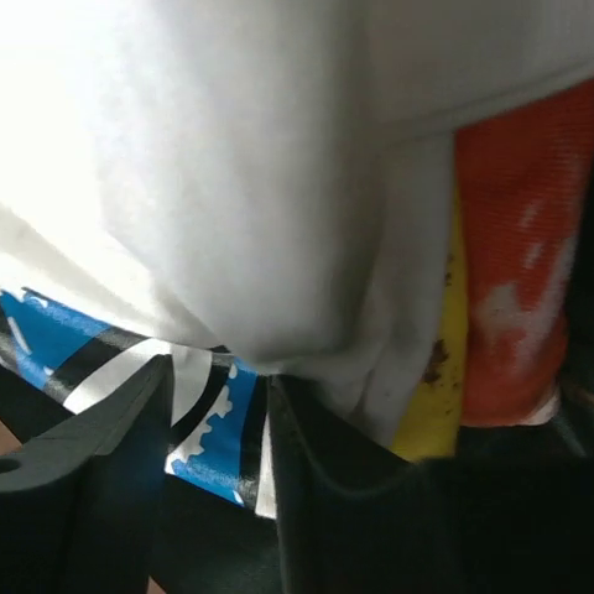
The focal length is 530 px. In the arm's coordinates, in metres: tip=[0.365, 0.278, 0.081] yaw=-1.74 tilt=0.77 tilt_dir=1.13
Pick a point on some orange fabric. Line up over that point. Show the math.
Orange fabric: at (524, 248)
Going straight down, the gripper lands at: (217, 363)
Error right in the picture: about 0.058 m
Error up in the picture: about 0.053 m
Picture right, in the arm's axes = (cos(yaw), sin(yaw)) = (cos(-1.74), sin(-1.74)) = (-0.168, -0.986)
Picture up, in the arm's axes = (-sin(yaw), cos(yaw)) = (0.986, -0.168)
Move = error right * picture right + error up * picture up = 0.058 * (-0.168, -0.986) + 0.053 * (0.986, -0.168) = (0.043, -0.066) m
Goal = tip + move = (0.365, 0.278) + (0.043, -0.066) = (0.408, 0.212) m
Distance to move = sqrt(0.043^2 + (-0.066)^2) = 0.079 m
Lined up before moving (within 0.02 m)? 0.079 >= 0.02, so no
